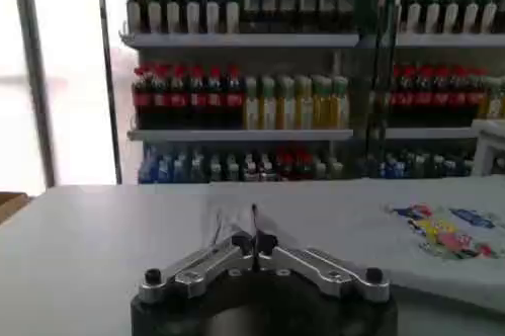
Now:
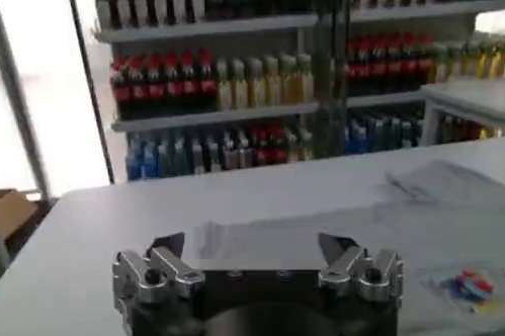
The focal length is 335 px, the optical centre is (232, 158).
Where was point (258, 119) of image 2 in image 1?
[285, 143]
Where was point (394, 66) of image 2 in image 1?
[440, 97]
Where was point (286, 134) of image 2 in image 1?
[315, 162]
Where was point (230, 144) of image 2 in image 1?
[252, 166]
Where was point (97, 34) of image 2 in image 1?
[124, 37]
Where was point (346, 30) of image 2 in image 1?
[391, 53]
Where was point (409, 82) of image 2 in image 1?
[456, 117]
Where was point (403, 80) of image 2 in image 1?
[450, 114]
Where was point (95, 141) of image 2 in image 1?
[109, 151]
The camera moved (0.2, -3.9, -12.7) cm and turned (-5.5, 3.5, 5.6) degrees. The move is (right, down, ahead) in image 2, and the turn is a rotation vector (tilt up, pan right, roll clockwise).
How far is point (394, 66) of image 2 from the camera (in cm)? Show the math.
Same point in image 1: (440, 97)
Lens distortion: small
Corrected for the turn = (440, 97) rotated by (5.5, -3.5, -5.6) degrees = (409, 47)
Disparity in y = 47 - 66 = -19 px
Pixels from centre = 47 - 158 = -111 px
Depth = (focal length * move down - pixels from centre * move ahead) / disparity = (335 * (-3.9) - (-111) * (-12.7)) / (-19) = (-1306.5 - 1409.7) / (-19) = -2716.2 / (-19) = 143.0 cm
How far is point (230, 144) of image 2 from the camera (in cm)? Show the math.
Same point in image 1: (252, 166)
Lens distortion: small
Corrected for the turn = (252, 166) rotated by (5.5, -3.5, -5.6) degrees = (231, 133)
Disparity in y = 133 - 144 = -11 px
Pixels from centre = 133 - 158 = -25 px
Depth = (focal length * move down - pixels from centre * move ahead) / disparity = (335 * (-3.9) - (-25) * (-12.7)) / (-11) = (-1306.5 - 317.5) / (-11) = -1624 / (-11) = 147.6 cm
